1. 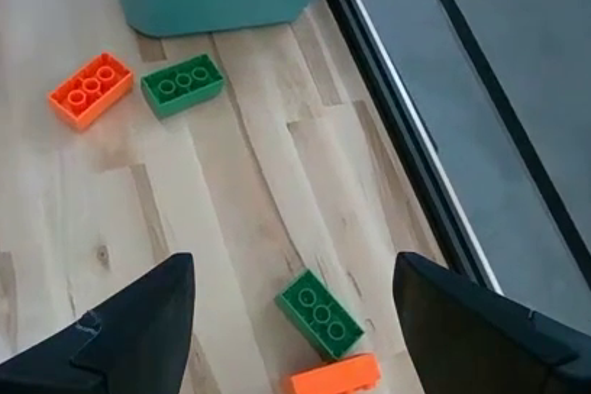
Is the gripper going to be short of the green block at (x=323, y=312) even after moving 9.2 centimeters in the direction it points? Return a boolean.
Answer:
True
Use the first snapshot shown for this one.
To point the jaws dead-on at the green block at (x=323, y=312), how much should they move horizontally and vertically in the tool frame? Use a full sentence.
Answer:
Aligning the claw with the green block at (x=323, y=312) in the tool frame takes 3.6 centimeters right and 15.1 centimeters down.
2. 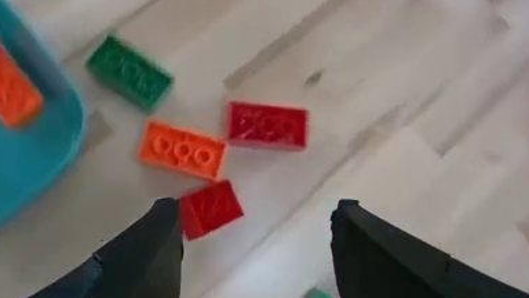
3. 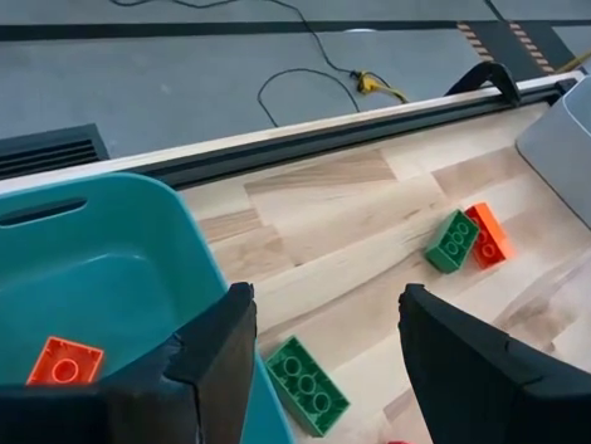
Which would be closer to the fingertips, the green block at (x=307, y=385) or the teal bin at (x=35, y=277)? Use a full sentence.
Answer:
In the comparison of the green block at (x=307, y=385) and the teal bin at (x=35, y=277), the gripper's nearest is the green block.
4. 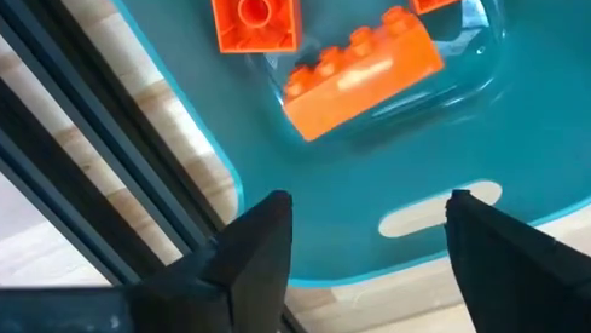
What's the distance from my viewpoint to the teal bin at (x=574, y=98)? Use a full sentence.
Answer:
In camera coordinates, the teal bin at (x=574, y=98) has a depth of 13.4 centimeters.
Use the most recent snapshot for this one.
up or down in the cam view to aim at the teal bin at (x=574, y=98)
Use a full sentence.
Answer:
To face the teal bin at (x=574, y=98) head-on, the arm should shift in its camera frame up.
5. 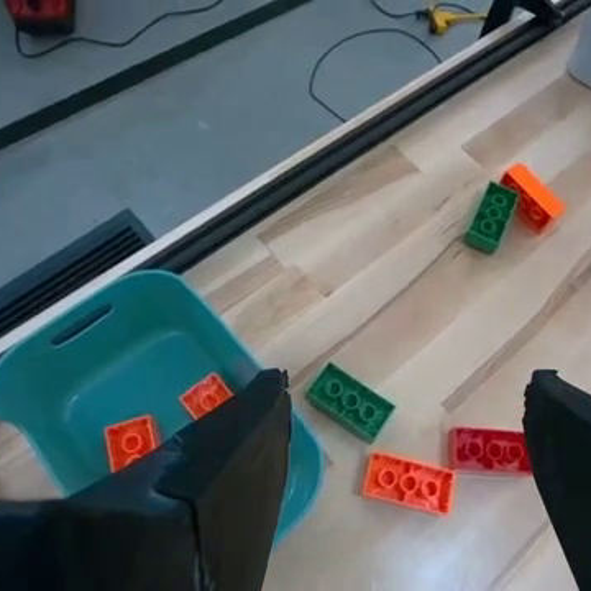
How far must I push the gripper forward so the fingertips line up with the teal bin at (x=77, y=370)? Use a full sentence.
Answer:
In the gripper's forward direction, the gap from the tips to the teal bin at (x=77, y=370) measures 25.9 centimeters.
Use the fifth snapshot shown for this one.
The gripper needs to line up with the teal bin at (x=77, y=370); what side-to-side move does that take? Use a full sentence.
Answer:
Measured left/right from the fingertips, the teal bin at (x=77, y=370) sits 22.4 centimeters left.
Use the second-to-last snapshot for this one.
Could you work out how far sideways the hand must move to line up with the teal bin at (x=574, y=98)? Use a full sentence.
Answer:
The arm's lateral step to align the jaws with the teal bin at (x=574, y=98) is 7.3 centimeters right.
